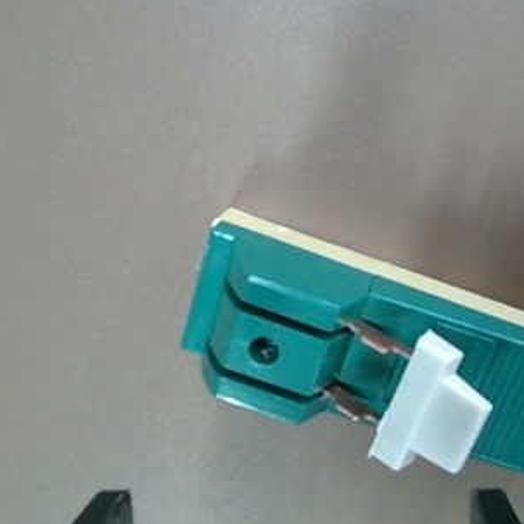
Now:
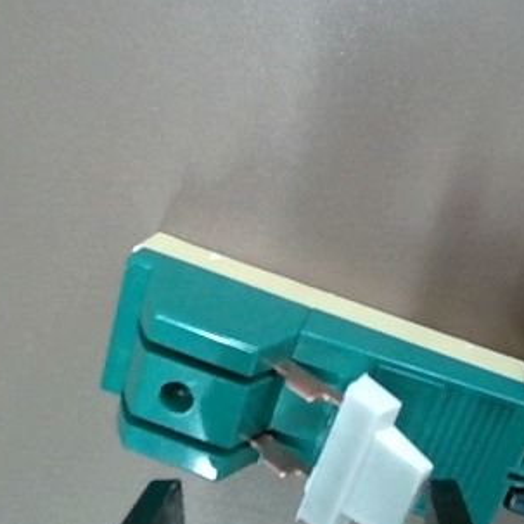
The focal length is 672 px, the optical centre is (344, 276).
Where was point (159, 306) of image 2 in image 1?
[250, 270]
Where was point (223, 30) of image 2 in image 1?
[295, 25]
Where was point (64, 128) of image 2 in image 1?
[144, 113]
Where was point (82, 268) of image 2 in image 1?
[155, 241]
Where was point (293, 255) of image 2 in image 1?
[352, 228]
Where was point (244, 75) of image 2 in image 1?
[313, 66]
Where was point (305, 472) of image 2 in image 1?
[375, 416]
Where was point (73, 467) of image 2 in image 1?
[140, 425]
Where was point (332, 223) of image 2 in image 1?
[389, 200]
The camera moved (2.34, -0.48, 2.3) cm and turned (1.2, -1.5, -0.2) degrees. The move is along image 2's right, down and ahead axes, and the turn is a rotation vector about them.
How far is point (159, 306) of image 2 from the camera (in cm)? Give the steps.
In image 1: (250, 270)
Lens distortion: small
With the camera's turn undone = (250, 270) rotated by (-1.2, 1.5, 0.2) degrees = (268, 284)
Shift in x = 268 - 159 = 109 px
Pixels from centre = 268 - 344 = -76 px
Depth = (focal length · move right - pixels from centre · move ahead) / shift = (672 · 2.34 - (-76) · 2.3) / 109 = (1572.48 - (-174.8)) / 109 = 1747.28 / 109 = 16.0 cm
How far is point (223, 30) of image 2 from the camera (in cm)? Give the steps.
In image 1: (295, 25)
Lens distortion: small
With the camera's turn undone = (295, 25) rotated by (-1.2, 1.5, 0.2) degrees = (314, 41)
Shift in x = 314 - 223 = 91 px
Pixels from centre = 314 - 344 = -30 px
Depth = (focal length · move right - pixels from centre · move ahead) / shift = (672 · 2.34 - (-30) · 2.3) / 91 = (1572.48 - (-69)) / 91 = 1641.48 / 91 = 18.0 cm
